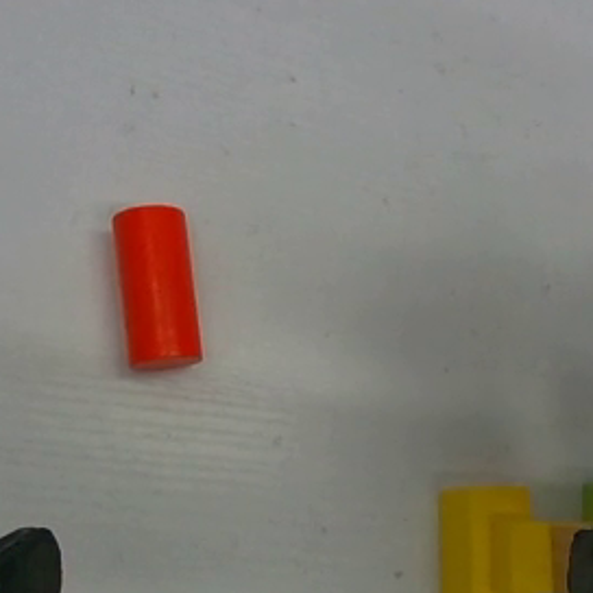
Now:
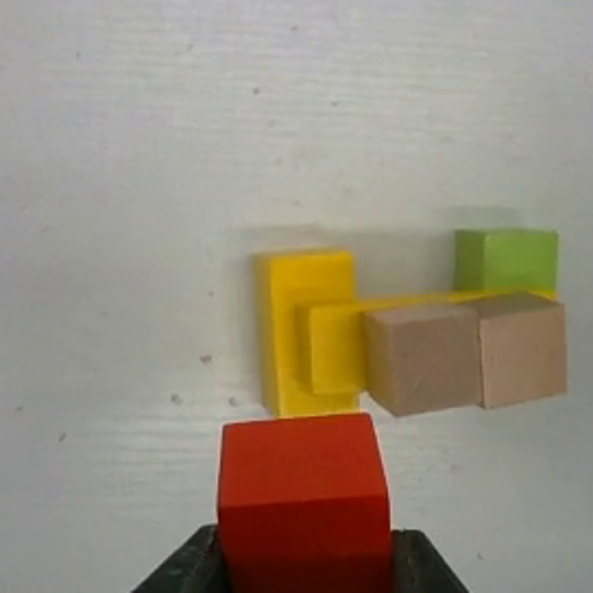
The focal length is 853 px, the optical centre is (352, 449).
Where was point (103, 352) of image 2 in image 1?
[321, 562]
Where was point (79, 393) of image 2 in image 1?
out of view
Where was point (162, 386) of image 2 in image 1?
out of view
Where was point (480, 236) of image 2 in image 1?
out of view
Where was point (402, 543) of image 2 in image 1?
on the gripper
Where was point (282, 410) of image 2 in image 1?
out of view
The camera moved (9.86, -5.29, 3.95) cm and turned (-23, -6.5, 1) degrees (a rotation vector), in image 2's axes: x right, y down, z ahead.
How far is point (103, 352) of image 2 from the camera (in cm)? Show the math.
Same point in image 1: (321, 562)
Lens distortion: small
Corrected for the turn = (321, 562) rotated by (23, 6.5, -1) degrees = (419, 212)
Disparity in x = 419 - 103 = 316 px
Pixels from centre = 419 - 352 = 67 px
Depth = (focal length · move right - pixels from centre · move ahead) / disparity = (853 · 9.86 - 67 · 3.95) / 316 = (8410.58 - 264.65) / 316 = 8145.93 / 316 = 25.8 cm
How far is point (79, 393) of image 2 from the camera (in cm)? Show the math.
Same point in image 1: out of view, so can't triangulate
Depth ≈ 25.8 cm
